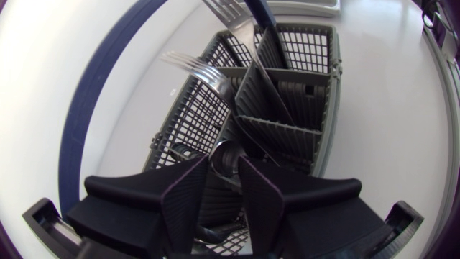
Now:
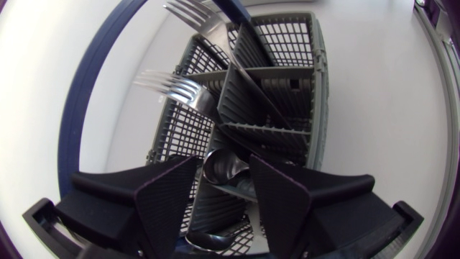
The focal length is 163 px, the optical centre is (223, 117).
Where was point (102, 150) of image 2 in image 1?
[101, 139]
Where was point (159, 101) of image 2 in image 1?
[171, 94]
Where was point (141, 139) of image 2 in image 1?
[145, 132]
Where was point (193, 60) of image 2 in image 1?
[214, 55]
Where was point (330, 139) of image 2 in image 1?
[339, 145]
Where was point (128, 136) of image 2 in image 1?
[131, 127]
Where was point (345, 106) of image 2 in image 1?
[354, 115]
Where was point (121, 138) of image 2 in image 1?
[124, 129]
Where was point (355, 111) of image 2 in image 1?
[363, 120]
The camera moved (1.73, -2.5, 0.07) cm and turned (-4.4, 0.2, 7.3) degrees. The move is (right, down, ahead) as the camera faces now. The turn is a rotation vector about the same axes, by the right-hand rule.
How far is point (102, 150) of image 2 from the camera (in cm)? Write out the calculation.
Match in image 1: (101, 139)
Lens distortion: too large to triangulate
Depth ≈ 49.8 cm
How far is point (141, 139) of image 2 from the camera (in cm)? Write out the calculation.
Match in image 1: (145, 132)
Lens distortion: too large to triangulate
Depth ≈ 39.1 cm
